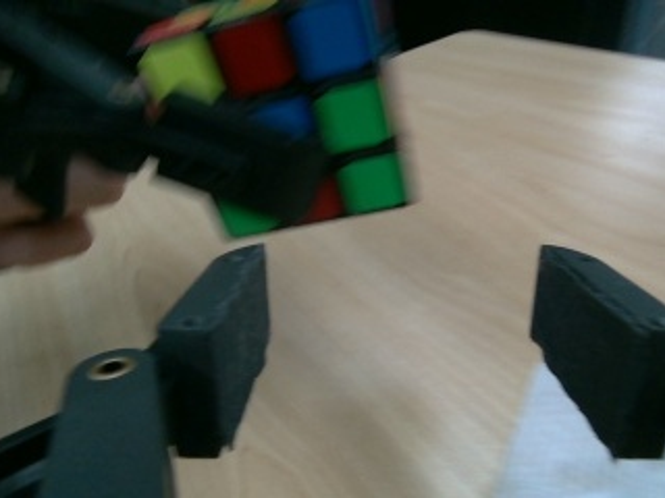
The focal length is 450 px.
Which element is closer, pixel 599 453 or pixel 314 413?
pixel 599 453

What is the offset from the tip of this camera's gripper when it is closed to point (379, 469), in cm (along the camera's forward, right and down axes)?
(5.0, 0.0, 7.3)

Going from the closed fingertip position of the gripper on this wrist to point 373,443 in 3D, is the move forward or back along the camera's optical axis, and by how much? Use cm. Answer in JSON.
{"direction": "forward", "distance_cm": 5.8}

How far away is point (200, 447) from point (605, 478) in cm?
13.4

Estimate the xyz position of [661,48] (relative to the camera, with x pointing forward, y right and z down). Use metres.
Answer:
(1.388, 1.074, -0.655)

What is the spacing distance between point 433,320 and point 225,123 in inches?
6.03

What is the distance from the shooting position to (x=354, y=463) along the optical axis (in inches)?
6.50

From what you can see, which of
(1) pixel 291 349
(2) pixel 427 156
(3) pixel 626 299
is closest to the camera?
(3) pixel 626 299

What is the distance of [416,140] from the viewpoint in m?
0.352

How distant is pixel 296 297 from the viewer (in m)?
0.239

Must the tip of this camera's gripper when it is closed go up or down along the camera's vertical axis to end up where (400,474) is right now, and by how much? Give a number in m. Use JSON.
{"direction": "down", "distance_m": 0.074}

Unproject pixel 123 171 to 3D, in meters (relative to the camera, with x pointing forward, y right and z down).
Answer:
(0.088, -0.039, -0.015)

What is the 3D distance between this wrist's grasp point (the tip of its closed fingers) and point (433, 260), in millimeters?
136

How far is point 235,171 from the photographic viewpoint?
85 millimetres

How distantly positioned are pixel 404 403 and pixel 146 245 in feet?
0.669

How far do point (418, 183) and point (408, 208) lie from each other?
30 millimetres

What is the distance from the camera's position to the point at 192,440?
0.290 feet

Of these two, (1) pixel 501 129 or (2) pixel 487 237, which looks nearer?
(2) pixel 487 237

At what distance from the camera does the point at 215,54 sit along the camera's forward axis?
0.086 metres

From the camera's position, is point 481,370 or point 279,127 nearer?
point 279,127

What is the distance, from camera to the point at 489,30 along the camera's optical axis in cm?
122.7

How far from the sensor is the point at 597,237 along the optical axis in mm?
232

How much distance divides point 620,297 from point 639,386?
0.057 ft

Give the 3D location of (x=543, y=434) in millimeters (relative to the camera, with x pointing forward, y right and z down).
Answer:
(159, 77, 68)

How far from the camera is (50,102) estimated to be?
8.2 cm

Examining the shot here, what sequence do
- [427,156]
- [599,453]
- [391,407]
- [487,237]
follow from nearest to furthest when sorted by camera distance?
[599,453]
[391,407]
[487,237]
[427,156]

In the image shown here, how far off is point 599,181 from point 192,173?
266mm
